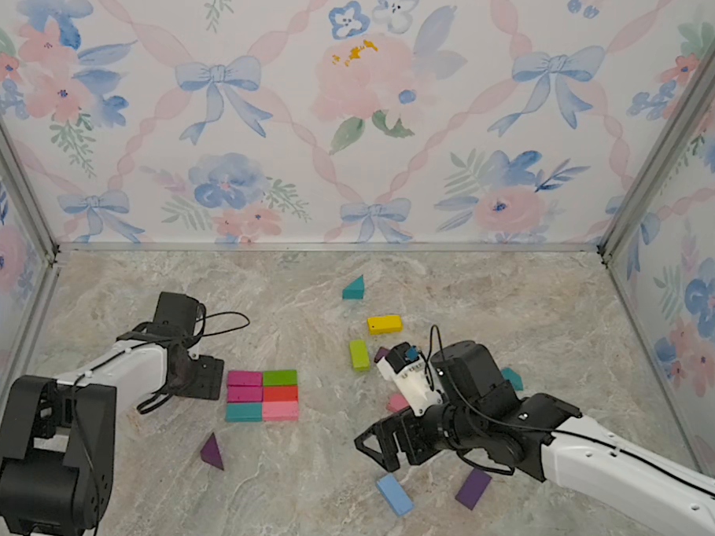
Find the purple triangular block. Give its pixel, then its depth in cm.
(210, 453), 92.3 cm
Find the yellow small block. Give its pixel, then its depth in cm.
(377, 326), 109.8 cm
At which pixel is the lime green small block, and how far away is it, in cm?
(359, 350), 106.3 cm
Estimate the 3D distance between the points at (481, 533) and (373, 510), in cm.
16.1
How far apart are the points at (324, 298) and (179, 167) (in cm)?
37.3
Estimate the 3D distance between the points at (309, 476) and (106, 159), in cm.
68.7
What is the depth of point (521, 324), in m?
1.117
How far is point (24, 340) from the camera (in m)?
1.144
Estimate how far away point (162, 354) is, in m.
0.708
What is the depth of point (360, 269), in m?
1.200
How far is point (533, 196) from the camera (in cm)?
117.4
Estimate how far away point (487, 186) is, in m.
1.160
